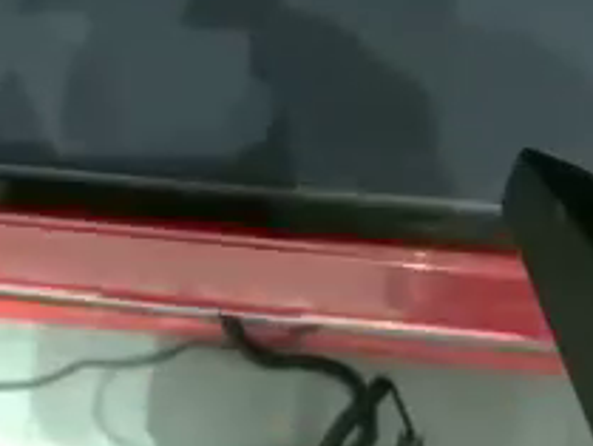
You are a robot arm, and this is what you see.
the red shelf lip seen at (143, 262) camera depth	22.2 cm.
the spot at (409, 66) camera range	23.1 cm.
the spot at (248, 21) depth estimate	22.6 cm.
